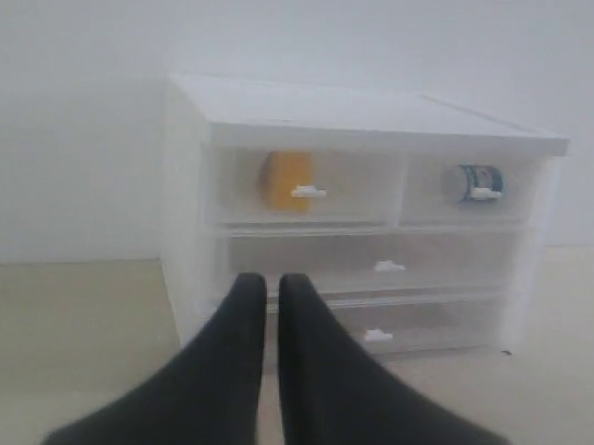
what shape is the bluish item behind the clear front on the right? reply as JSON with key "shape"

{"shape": "cylinder"}

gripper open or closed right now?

closed or nearly closed

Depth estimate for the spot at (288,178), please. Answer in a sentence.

Relative to the camera, the spot at (288,178) sits at a depth of 452 mm.

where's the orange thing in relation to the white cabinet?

The orange thing is inside the cabinet's top left drawer.

